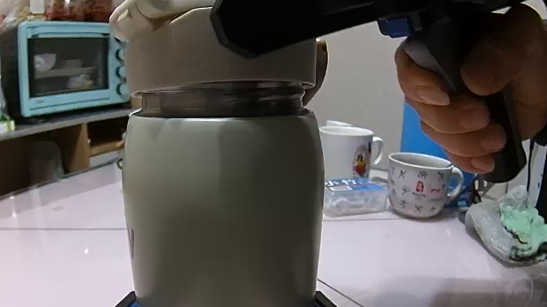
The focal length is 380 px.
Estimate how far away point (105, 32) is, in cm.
113.1
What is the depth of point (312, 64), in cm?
9.8
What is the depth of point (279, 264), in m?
0.10
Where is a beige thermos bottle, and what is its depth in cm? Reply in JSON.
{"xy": [222, 170], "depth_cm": 9.1}
